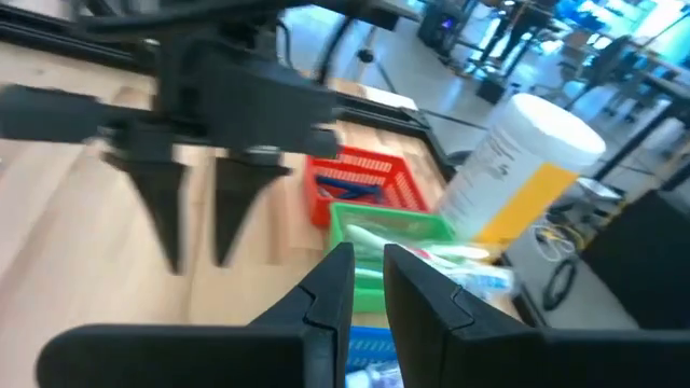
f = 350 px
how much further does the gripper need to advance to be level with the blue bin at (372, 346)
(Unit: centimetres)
13.4 centimeters
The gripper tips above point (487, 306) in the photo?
yes
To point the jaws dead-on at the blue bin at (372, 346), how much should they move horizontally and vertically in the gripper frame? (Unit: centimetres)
1.4 centimeters to the right, 16.5 centimeters down
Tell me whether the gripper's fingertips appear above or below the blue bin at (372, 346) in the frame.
above
